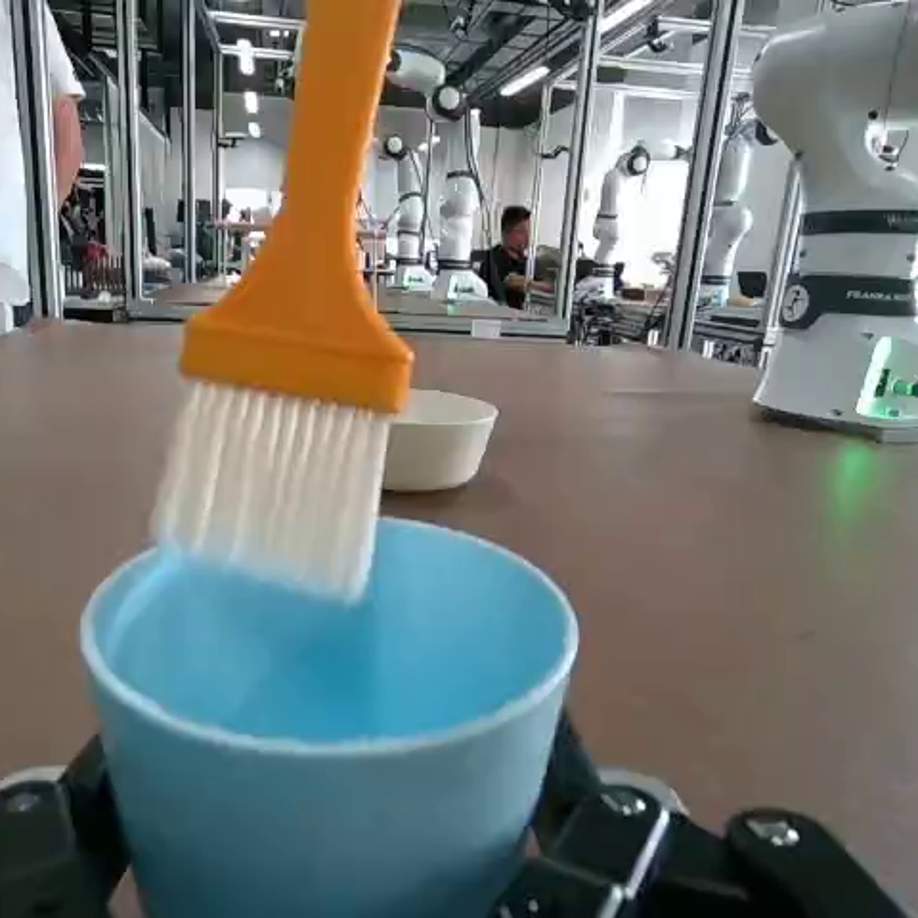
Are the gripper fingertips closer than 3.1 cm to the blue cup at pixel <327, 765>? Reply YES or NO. NO
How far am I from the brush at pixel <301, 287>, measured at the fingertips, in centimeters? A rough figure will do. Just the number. 9
